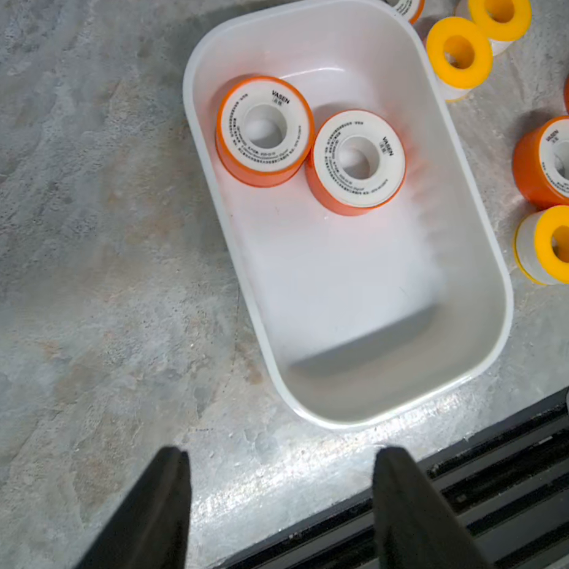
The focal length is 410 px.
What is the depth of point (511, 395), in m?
0.317
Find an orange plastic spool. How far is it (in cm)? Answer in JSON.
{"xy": [561, 154], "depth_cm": 34.7}
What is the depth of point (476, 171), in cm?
34.0
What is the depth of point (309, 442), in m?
0.289
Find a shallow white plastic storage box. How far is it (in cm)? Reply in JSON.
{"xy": [377, 297], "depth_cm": 31.0}
